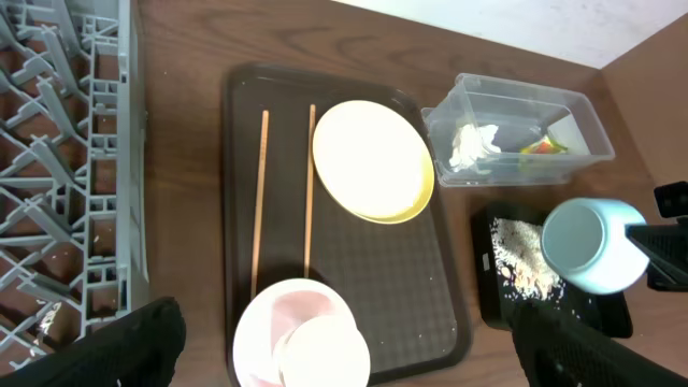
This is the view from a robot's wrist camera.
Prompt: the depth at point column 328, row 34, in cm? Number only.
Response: 55.2

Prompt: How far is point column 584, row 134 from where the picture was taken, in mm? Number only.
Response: 614

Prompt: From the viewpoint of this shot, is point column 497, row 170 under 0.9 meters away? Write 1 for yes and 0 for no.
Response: 1

